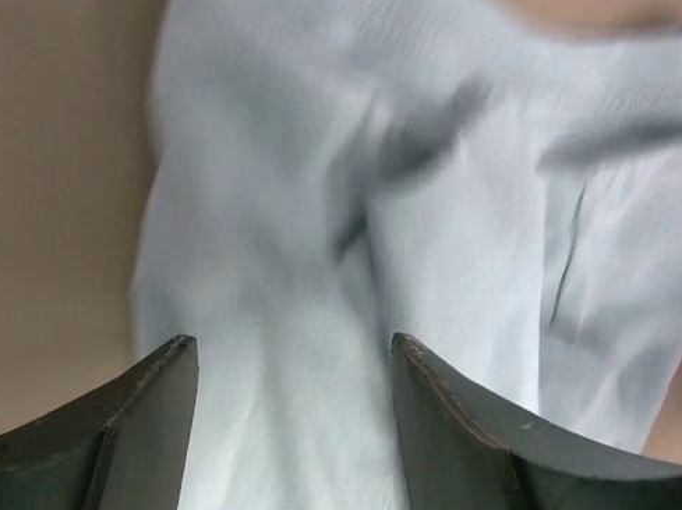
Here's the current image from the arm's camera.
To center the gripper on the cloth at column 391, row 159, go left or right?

right

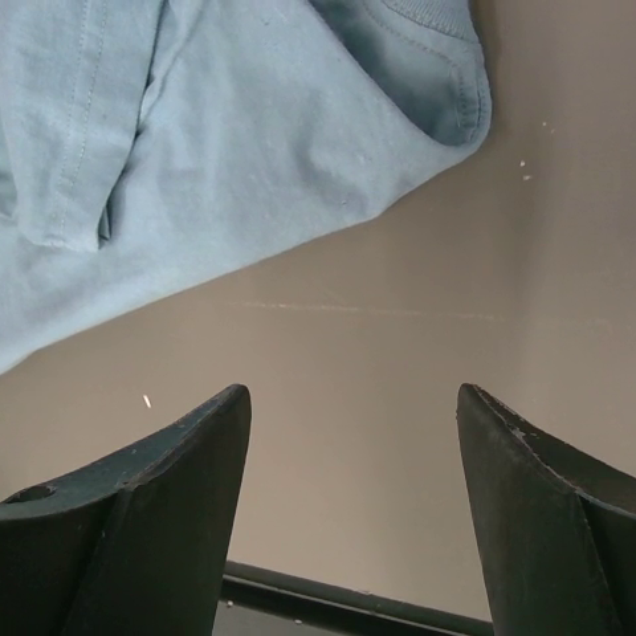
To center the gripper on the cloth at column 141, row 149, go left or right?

left

